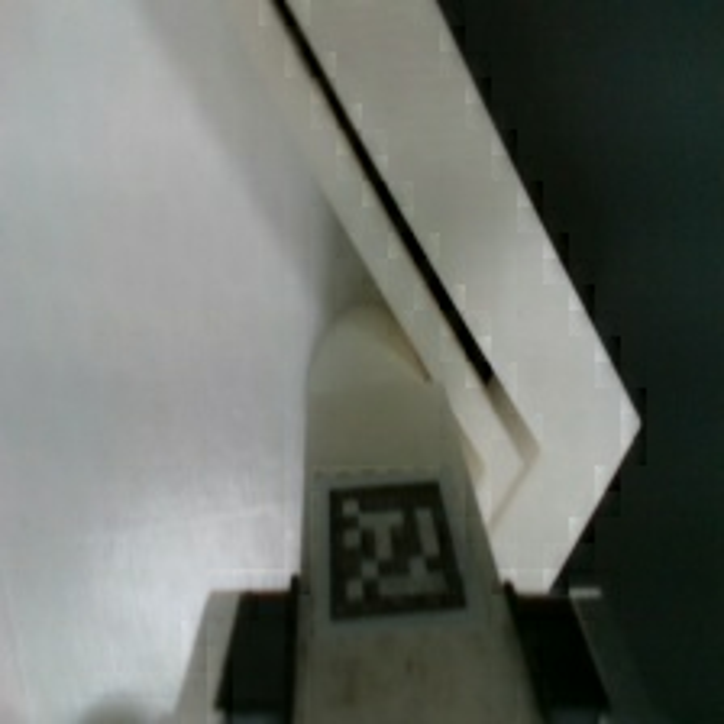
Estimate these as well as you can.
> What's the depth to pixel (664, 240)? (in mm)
150 mm
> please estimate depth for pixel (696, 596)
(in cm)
18.3 cm
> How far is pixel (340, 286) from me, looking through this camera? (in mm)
131 mm
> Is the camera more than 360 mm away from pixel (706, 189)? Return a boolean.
false
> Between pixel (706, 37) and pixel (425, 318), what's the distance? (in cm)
9.5 cm
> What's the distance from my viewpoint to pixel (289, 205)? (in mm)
126 mm
